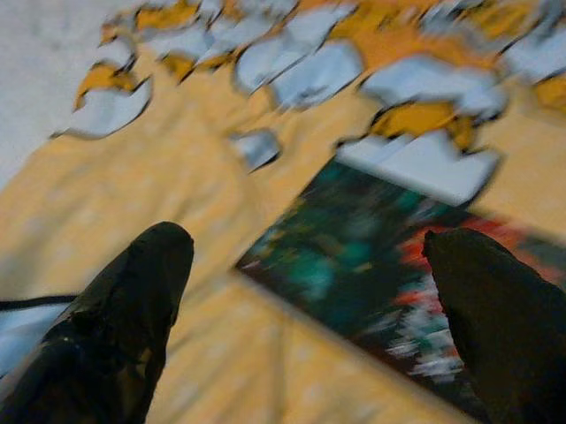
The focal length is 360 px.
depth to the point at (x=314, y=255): 24 cm
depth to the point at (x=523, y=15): 46 cm
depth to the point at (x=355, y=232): 25 cm
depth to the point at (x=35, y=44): 58 cm
